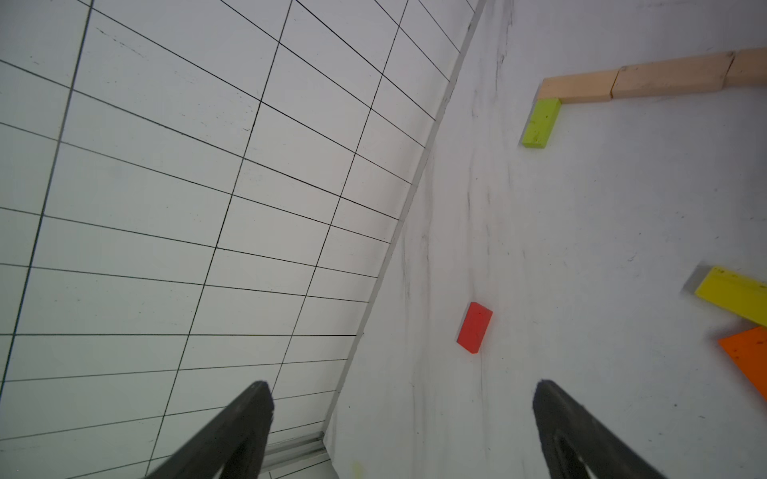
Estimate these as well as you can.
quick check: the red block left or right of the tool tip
right
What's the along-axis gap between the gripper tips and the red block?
about 21.4 cm
